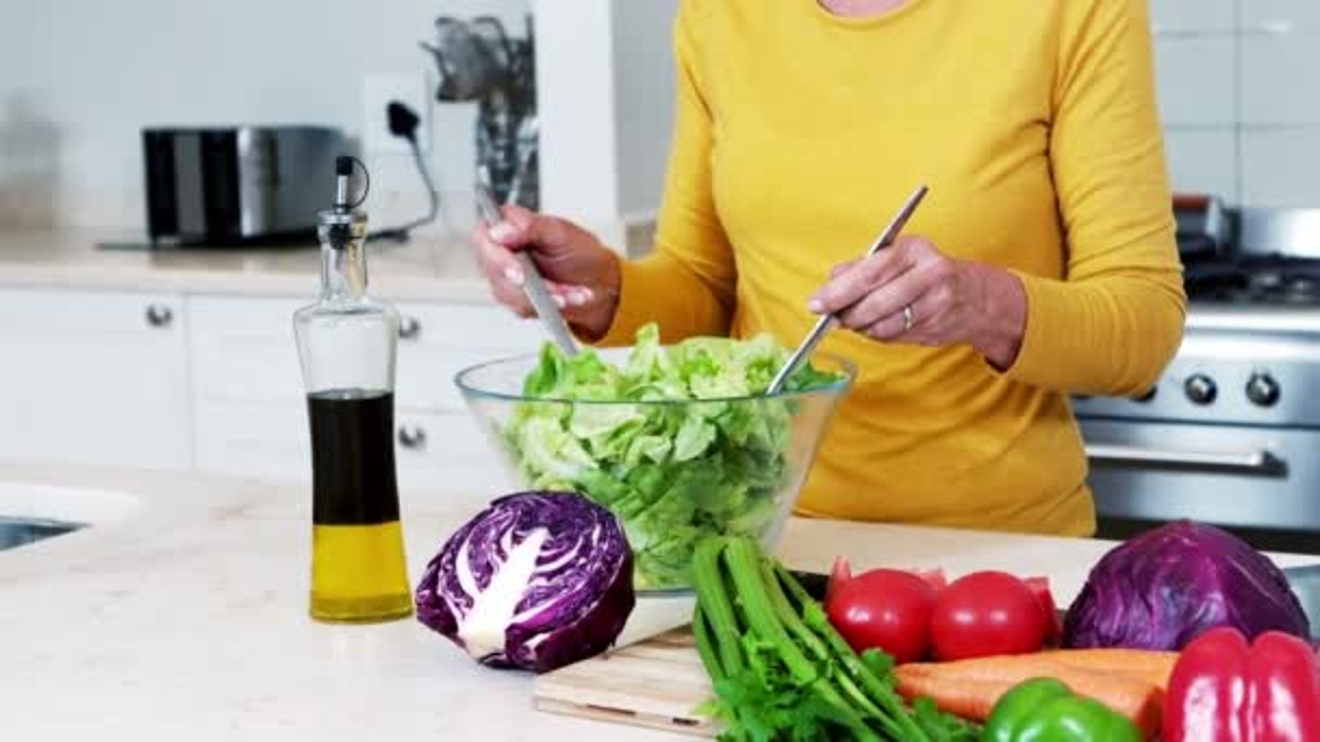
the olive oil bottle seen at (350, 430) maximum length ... 0.31 m
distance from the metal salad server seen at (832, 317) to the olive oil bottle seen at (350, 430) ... 0.34 m
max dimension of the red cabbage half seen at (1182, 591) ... 0.13 m
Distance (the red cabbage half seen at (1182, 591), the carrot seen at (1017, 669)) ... 0.12 m
